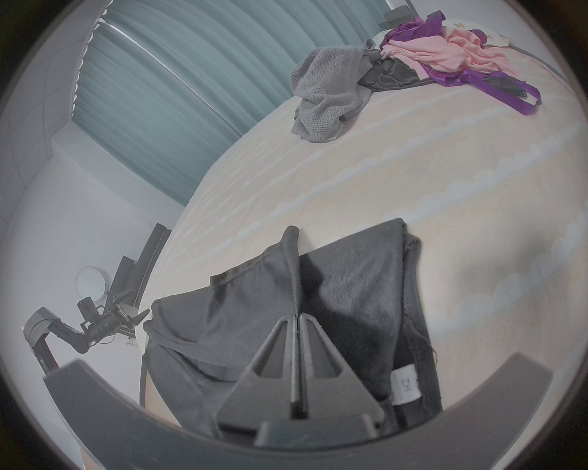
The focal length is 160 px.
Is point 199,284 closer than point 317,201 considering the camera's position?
No

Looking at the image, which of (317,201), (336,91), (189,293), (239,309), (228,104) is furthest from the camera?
(228,104)

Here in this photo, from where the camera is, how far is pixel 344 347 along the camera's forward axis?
0.258 feet

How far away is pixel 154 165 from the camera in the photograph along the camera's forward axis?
5.535 feet

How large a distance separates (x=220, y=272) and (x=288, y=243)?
0.141 meters

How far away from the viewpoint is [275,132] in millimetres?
467

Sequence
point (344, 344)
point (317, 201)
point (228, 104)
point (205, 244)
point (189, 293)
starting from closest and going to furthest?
point (344, 344) → point (317, 201) → point (189, 293) → point (205, 244) → point (228, 104)

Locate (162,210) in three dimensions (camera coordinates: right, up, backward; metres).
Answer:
(-2.015, 0.386, -2.001)

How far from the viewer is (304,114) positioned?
0.209m

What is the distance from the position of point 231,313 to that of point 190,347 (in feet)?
0.327

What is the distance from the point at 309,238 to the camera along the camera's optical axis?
0.151 meters

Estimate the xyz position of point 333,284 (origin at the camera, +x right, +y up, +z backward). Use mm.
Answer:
(27, -33, -102)

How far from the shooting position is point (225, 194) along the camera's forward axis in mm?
416

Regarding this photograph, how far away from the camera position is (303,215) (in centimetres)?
17.1

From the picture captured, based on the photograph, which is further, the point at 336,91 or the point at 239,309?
the point at 336,91

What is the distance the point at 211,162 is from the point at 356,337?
213.6 centimetres

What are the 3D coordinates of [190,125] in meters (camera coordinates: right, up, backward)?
(-1.095, 1.173, -1.296)

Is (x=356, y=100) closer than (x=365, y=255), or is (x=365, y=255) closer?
(x=365, y=255)

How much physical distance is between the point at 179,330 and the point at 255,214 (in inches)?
9.02

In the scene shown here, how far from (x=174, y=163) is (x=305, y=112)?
2321mm

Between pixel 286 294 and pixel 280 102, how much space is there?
1.570 meters

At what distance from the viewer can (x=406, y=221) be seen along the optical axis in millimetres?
101

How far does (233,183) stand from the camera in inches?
16.76
